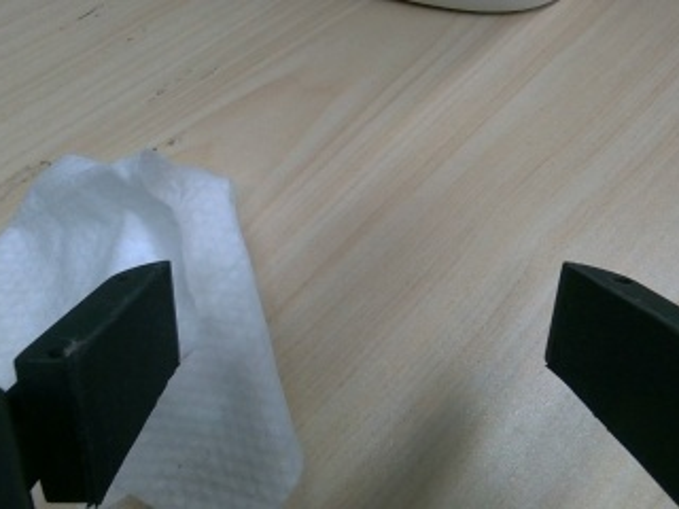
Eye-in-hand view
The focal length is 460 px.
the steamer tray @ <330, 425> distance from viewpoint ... Not in frame
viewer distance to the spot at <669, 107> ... 18 centimeters
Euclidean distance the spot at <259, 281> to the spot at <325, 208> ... 3 centimeters
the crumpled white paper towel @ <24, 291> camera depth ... 13 centimeters
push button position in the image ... Not in view
